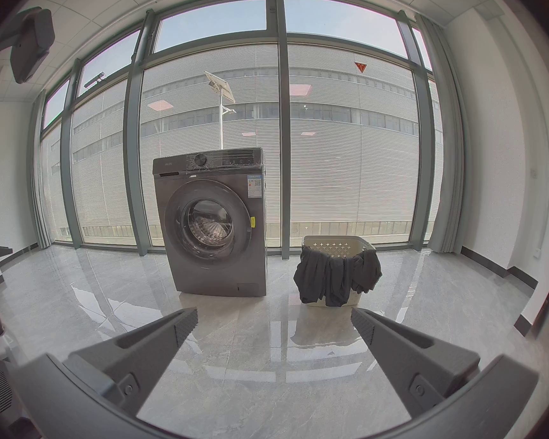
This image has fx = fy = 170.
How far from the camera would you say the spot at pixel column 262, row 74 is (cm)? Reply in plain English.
In this image, the depth of the spot at pixel column 262, row 74 is roughly 117.8 cm.
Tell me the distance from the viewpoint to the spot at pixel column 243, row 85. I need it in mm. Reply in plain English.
The range from the camera to the spot at pixel column 243, row 85 is 1201 mm.
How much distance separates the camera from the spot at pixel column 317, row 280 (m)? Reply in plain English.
In camera coordinates, the spot at pixel column 317, row 280 has a depth of 0.727 m.
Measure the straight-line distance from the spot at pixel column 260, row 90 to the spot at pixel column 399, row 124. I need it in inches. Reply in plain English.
Going straight from the spot at pixel column 260, row 90 to the spot at pixel column 399, row 124 covers 54.3 in.
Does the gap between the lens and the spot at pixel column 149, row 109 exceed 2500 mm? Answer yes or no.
no
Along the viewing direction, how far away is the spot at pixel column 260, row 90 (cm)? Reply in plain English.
Looking through the camera, the spot at pixel column 260, row 90 is about 121.7 cm away.
